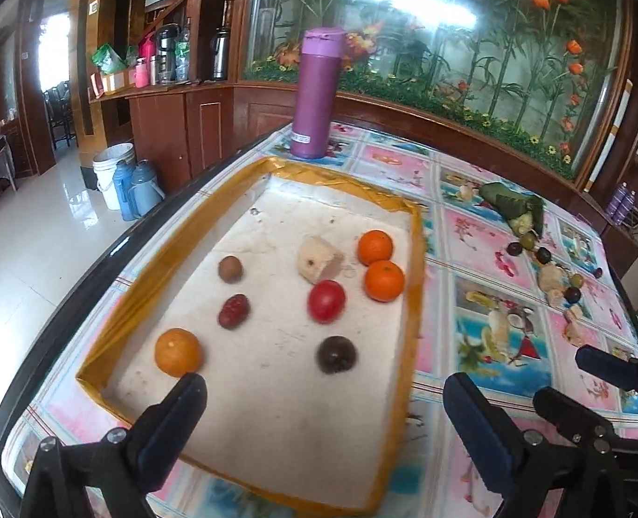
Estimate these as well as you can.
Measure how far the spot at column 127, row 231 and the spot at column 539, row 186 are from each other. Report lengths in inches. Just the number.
60.3

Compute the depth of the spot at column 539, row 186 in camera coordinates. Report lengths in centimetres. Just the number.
105.4

